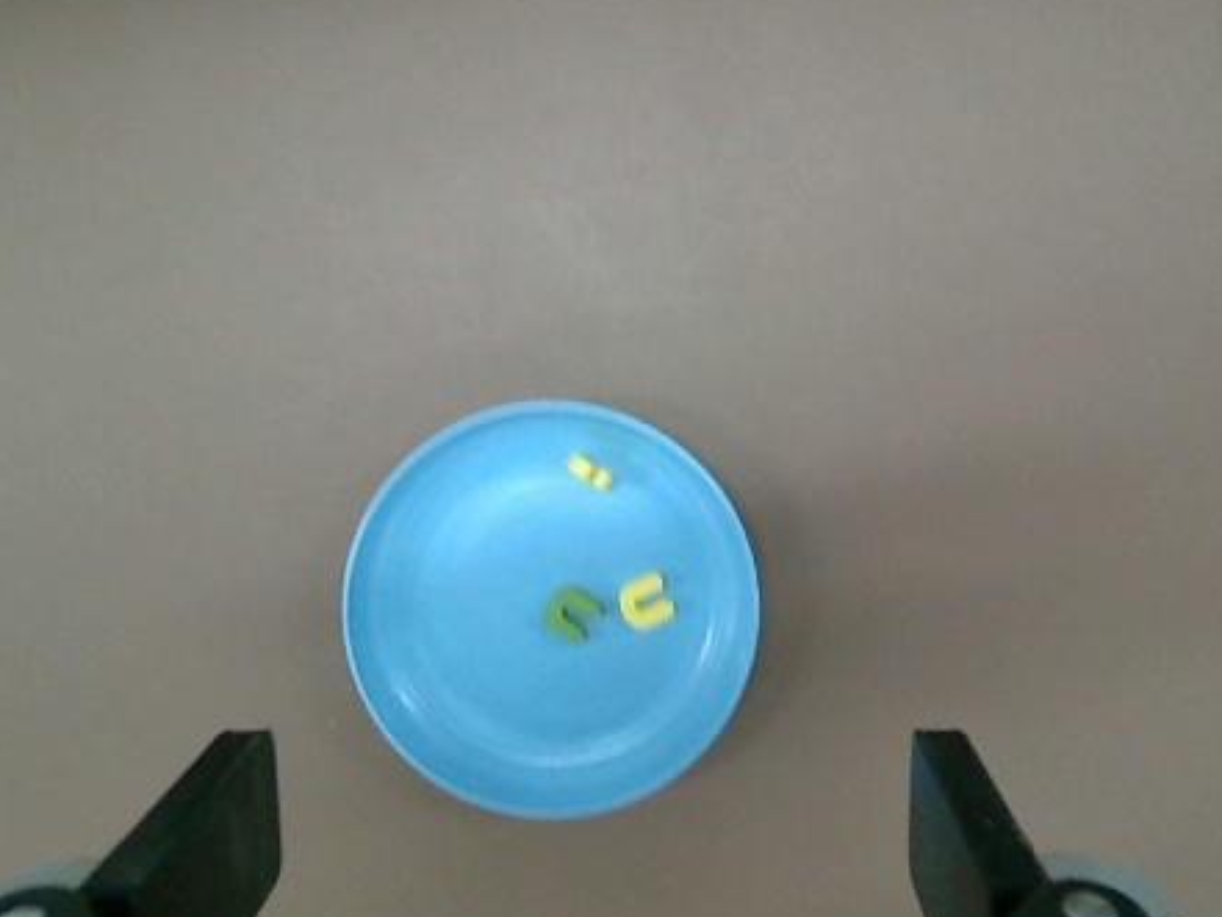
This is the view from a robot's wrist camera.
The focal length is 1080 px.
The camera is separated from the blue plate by 52.9 centimetres.
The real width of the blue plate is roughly 19.8 centimetres.
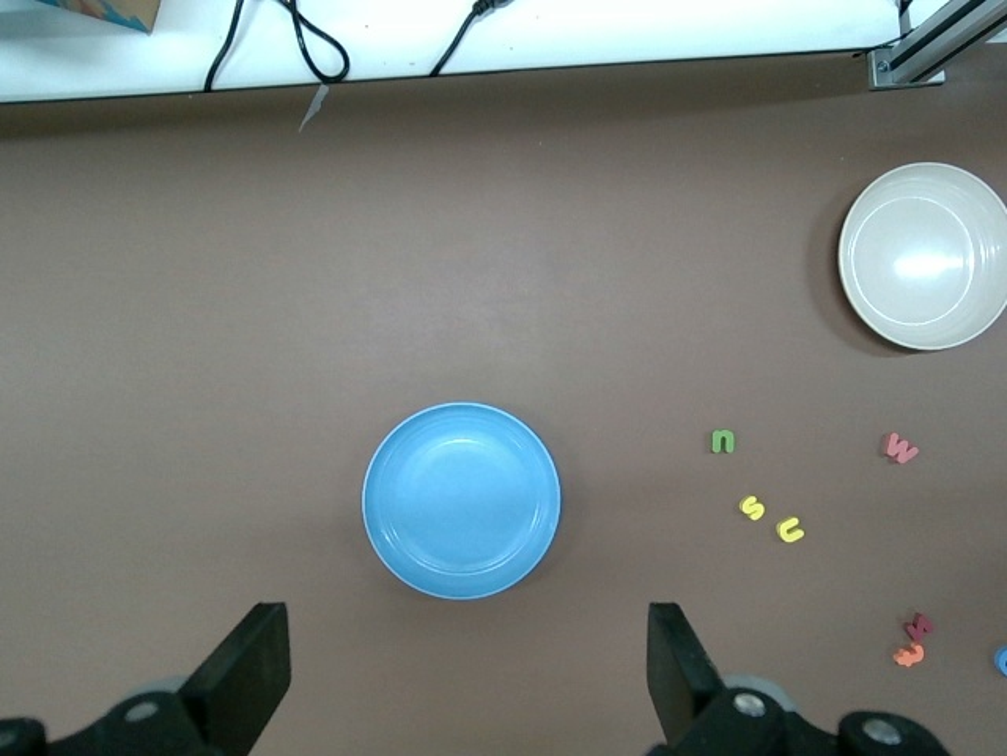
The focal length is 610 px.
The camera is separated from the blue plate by 62.9 centimetres.
